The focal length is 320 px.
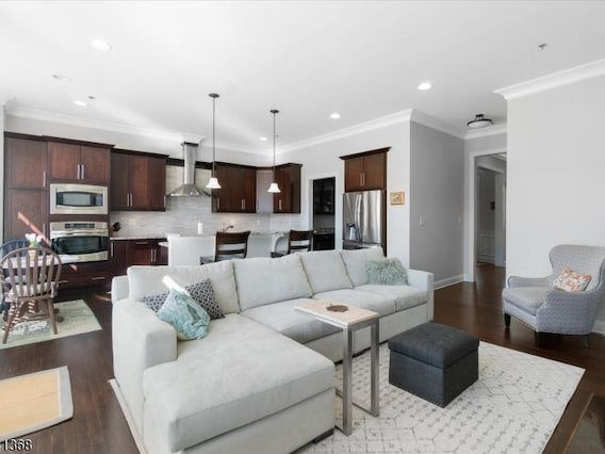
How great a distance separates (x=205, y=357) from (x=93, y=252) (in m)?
4.57

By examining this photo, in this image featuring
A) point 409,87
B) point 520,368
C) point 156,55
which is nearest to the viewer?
point 520,368

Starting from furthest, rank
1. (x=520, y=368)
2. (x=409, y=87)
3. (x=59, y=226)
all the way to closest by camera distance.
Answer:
(x=59, y=226)
(x=409, y=87)
(x=520, y=368)

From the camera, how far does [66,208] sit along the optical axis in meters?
5.21

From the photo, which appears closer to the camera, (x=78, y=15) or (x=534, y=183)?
(x=78, y=15)

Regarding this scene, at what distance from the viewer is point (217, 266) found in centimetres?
290

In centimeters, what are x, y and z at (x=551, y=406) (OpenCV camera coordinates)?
(170, 122, 213)

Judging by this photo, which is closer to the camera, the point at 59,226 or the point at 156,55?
the point at 156,55

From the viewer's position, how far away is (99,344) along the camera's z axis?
3.35 m

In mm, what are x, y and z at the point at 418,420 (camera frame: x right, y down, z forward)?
(733, 1221, 2013)

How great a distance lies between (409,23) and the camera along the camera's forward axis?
276cm

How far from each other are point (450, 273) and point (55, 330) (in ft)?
19.2

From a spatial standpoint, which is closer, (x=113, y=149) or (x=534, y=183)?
(x=534, y=183)

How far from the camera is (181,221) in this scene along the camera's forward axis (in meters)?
6.77

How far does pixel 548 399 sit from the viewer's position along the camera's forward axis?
222cm

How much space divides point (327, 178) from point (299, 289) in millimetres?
4018

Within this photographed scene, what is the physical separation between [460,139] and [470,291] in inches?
112

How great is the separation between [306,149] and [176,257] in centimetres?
379

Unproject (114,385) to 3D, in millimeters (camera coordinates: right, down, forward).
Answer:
(-1426, 1204, 2520)

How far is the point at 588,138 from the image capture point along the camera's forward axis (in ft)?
11.5

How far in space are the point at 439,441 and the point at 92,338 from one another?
346 cm

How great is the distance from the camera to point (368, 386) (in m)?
2.44

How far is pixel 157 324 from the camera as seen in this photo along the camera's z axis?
1.93m
